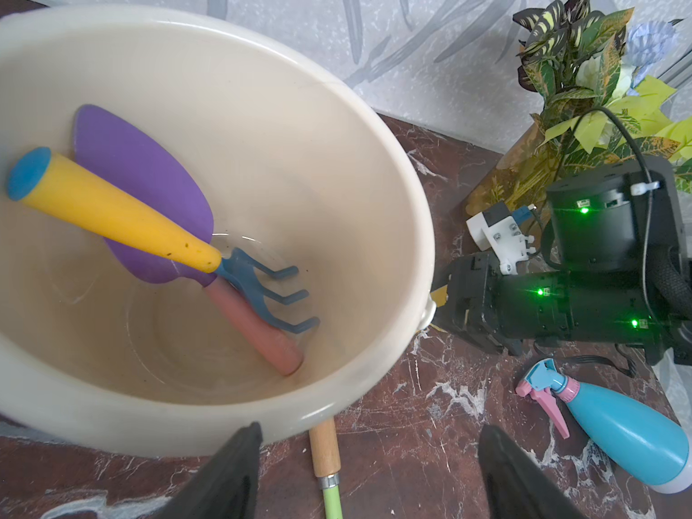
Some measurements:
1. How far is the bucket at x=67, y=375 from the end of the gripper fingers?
0.092m, roughly.
